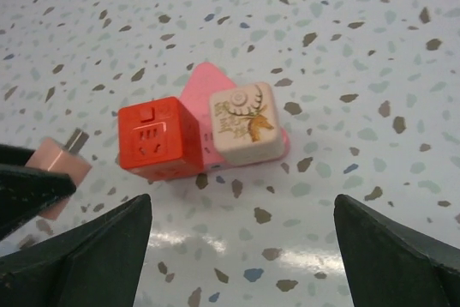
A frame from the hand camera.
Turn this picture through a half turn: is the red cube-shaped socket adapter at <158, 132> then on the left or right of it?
right
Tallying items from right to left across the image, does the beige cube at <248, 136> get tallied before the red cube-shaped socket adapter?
yes
